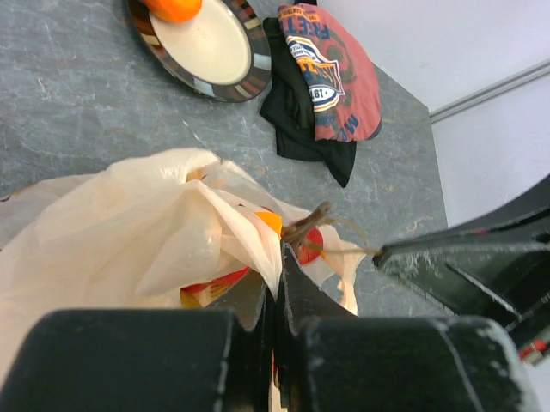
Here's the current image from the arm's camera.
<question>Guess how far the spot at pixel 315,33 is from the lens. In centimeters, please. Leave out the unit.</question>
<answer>56.5</answer>
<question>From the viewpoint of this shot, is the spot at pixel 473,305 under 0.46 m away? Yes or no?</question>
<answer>Yes.</answer>
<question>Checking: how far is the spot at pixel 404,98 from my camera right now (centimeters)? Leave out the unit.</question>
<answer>90.8</answer>
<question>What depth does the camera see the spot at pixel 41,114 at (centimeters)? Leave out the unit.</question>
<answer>32.4</answer>
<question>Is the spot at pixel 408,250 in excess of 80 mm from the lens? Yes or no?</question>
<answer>Yes.</answer>
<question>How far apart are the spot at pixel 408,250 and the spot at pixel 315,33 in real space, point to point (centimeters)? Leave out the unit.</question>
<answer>50.0</answer>
